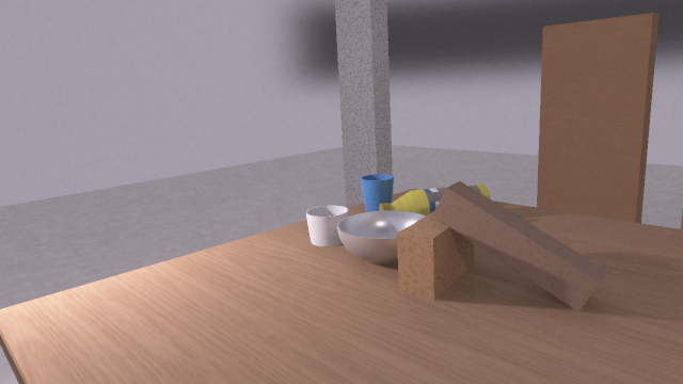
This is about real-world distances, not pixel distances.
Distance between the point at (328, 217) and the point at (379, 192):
16.4 centimetres
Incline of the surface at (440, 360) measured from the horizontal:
0 degrees
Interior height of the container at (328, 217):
4.9 centimetres
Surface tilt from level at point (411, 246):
90 degrees
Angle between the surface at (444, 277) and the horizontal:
90 degrees
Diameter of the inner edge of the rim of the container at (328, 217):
6.9 centimetres
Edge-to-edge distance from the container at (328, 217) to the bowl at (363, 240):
1.8 centimetres
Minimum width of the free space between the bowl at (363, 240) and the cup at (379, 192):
11.5 centimetres
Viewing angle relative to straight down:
77 degrees
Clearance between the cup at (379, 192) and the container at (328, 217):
9.4 centimetres
